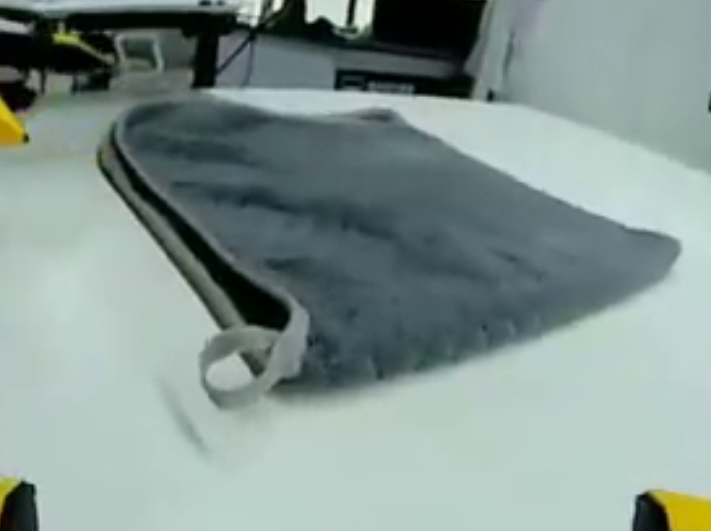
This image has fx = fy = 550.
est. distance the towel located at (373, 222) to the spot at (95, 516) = 10 inches
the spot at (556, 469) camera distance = 7 inches
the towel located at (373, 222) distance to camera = 13 inches
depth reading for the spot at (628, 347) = 10 inches
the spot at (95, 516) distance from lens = 5 inches
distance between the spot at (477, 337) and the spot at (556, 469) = 3 inches
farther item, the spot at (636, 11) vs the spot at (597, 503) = The spot at (636, 11)
